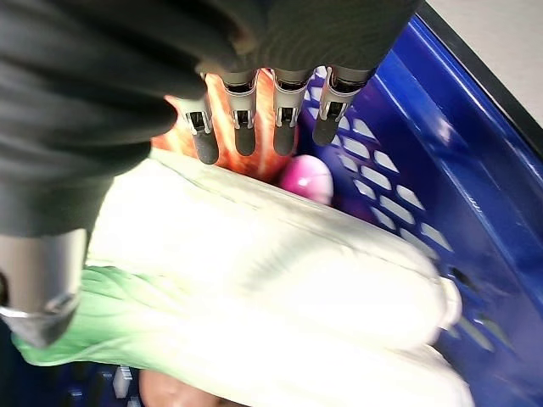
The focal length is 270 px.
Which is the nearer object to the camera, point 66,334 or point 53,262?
point 53,262

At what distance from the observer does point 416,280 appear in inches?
6.56

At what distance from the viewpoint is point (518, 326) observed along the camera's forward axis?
0.490 feet

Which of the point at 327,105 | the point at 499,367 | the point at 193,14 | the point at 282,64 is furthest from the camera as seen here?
the point at 499,367

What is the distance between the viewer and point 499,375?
172 millimetres

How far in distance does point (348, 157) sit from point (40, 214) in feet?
0.684

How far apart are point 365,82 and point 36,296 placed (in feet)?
0.411

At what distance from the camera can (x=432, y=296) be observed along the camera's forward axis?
16.6 centimetres

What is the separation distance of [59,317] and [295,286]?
0.393 feet

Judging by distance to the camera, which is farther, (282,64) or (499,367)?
(499,367)

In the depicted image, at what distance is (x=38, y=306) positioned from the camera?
0.229 ft

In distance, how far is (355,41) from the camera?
0.072 metres

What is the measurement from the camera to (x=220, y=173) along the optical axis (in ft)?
0.602

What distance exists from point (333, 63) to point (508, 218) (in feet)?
0.399

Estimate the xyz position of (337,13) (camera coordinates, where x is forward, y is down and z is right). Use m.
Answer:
(0.063, -0.047, 0.018)

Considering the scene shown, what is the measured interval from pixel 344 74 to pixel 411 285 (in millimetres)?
133

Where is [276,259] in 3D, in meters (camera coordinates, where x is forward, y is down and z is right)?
(0.164, 0.027, 0.011)

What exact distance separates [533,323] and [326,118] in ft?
0.506

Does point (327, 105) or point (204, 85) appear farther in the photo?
point (327, 105)

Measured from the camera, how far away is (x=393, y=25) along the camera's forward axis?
0.070 m

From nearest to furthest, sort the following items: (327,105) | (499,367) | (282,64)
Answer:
(282,64), (327,105), (499,367)

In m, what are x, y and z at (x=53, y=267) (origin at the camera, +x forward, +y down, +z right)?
(0.066, 0.013, -0.050)

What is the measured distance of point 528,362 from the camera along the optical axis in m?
0.152
